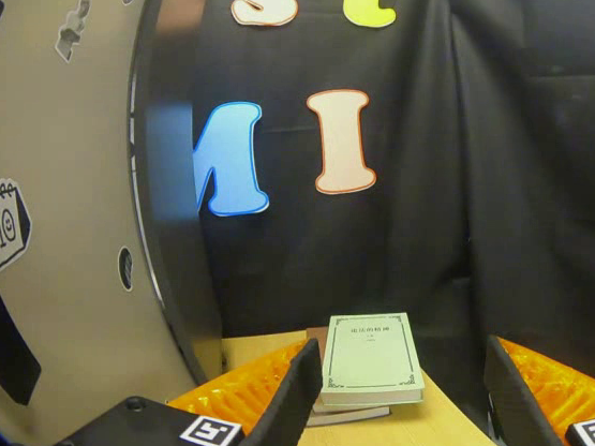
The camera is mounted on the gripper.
When the point at (117, 235) and the point at (244, 130) are compared by distance to the camera, the closer is the point at (117, 235).
The camera sees the point at (272, 21) at a depth of 789 mm.
Along the camera's viewing axis, the point at (265, 204) is 862 mm out.
The point at (212, 210) has a depth from the camera of 847 mm.
The vector from the point at (244, 130) to the point at (265, 204) has a length of 216 mm.
In the real scene, the point at (117, 235) and the point at (212, 210) are separated by 532 mm, point to point.
The camera is separated from the point at (229, 281) by 881 mm.
The point at (165, 318) is at a depth of 400 mm.
